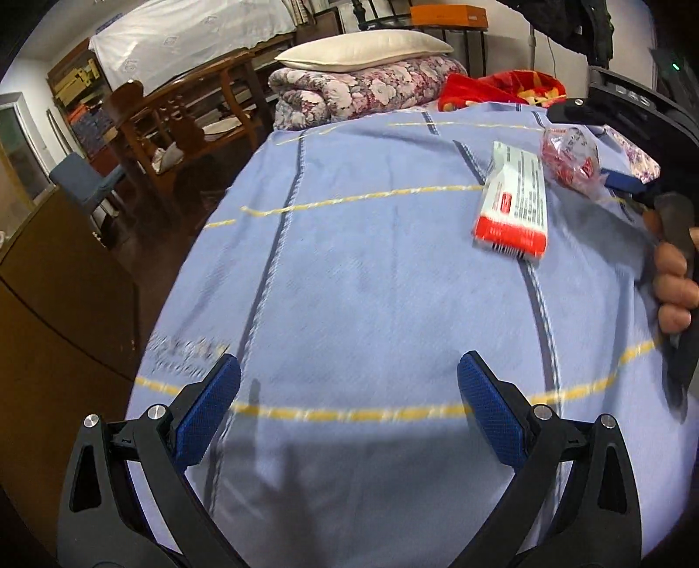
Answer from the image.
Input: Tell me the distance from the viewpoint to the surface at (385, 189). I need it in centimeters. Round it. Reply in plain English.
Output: The distance between the lens and the surface at (385, 189) is 20 cm.
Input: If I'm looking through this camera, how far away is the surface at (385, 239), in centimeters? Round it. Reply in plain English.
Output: Measured from the camera, the surface at (385, 239) is 17 cm away.
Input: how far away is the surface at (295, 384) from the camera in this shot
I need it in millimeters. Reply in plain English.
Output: From the viewpoint of this photo, the surface at (295, 384) is 126 mm away.
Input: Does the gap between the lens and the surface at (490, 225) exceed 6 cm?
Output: yes
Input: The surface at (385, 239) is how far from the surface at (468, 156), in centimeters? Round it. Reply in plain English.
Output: As the crow flies, the surface at (468, 156) to the surface at (385, 239) is 12 cm.
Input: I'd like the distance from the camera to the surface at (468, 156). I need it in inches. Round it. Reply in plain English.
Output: From the lens, the surface at (468, 156) is about 8 in away.
